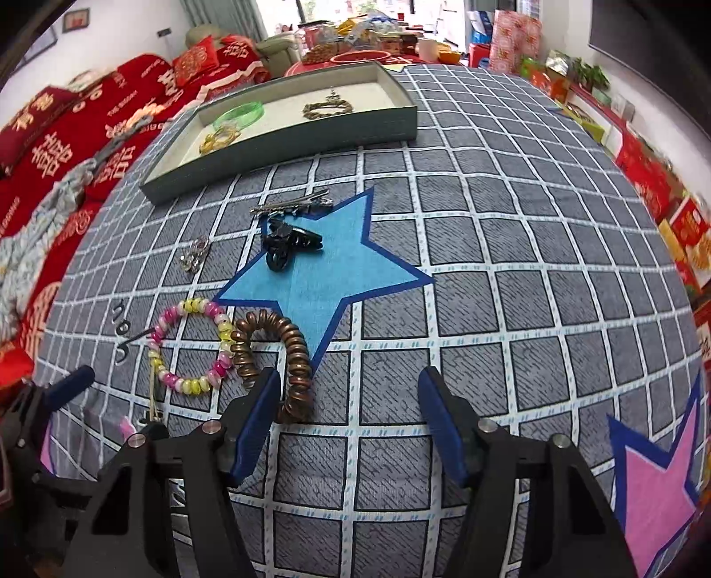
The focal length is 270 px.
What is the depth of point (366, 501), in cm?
10.0
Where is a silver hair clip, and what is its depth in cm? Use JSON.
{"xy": [191, 259], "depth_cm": 18.2}
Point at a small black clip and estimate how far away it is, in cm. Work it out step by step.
Location: (285, 239)
Edges: (281, 270), (298, 227)
Apparent size = sqrt((298 - 281)**2 + (270 - 227)**2) = 46 px
Real size ~ 2.8 cm
Depth = focal length * real size / apparent size = 270 * 2.8 / 46 = 16.4 cm
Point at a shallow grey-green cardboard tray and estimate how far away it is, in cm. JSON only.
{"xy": [164, 183], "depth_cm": 21.3}
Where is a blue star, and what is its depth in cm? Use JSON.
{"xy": [319, 283], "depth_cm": 15.7}
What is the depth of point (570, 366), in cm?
11.0
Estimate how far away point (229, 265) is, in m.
0.174
